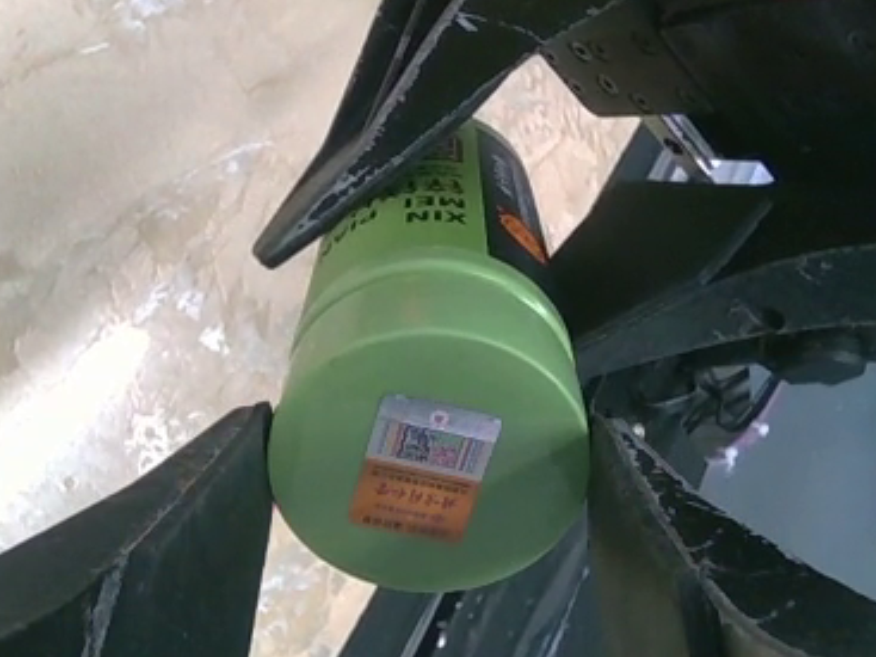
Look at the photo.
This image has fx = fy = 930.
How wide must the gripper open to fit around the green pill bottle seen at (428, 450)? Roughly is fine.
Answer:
About 2 in.
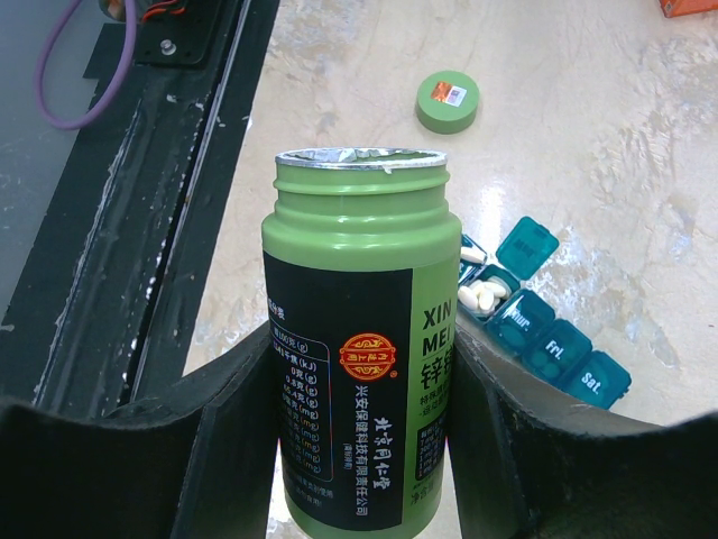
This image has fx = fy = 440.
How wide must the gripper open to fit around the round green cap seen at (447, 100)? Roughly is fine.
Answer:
About 2 in.
